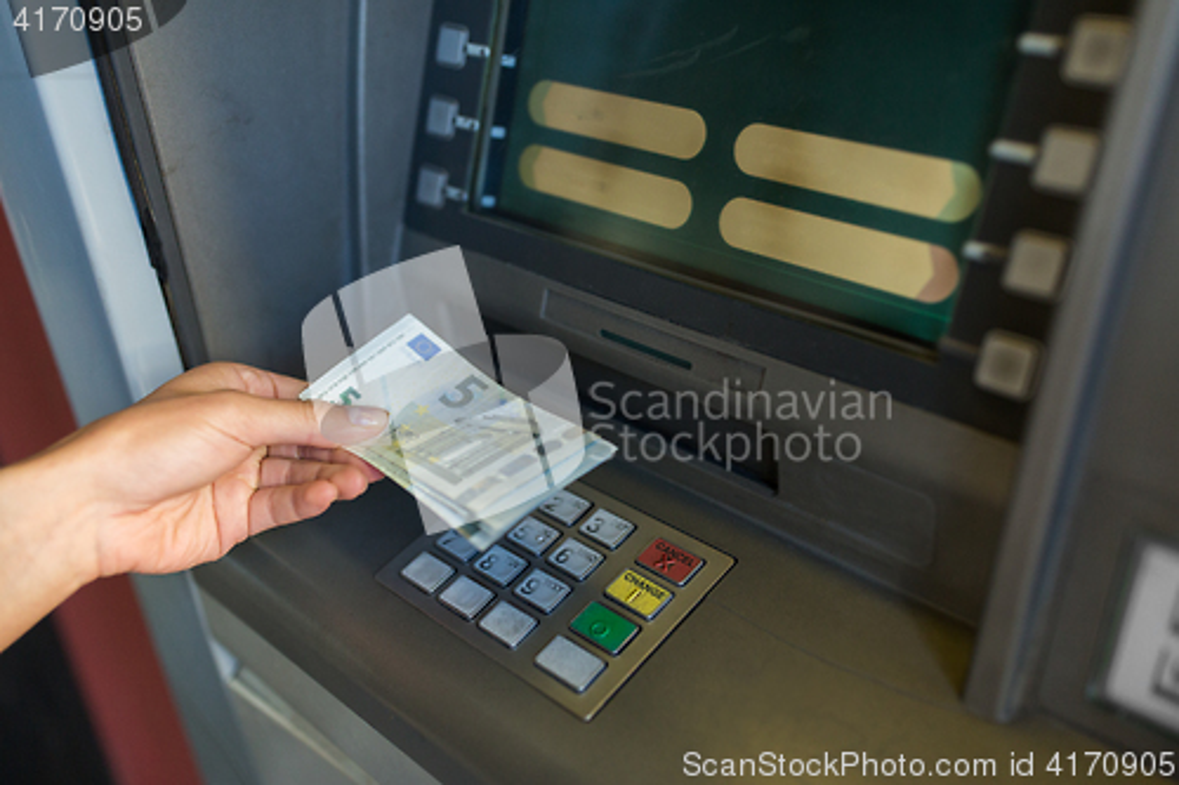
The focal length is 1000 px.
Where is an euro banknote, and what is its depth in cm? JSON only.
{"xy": [458, 432], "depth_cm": 47.8}
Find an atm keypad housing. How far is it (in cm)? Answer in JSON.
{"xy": [564, 592], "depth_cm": 40.9}
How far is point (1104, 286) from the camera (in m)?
0.308
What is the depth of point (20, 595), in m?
0.437
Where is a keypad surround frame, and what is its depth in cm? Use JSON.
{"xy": [574, 602], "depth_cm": 40.7}
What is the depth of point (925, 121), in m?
0.385
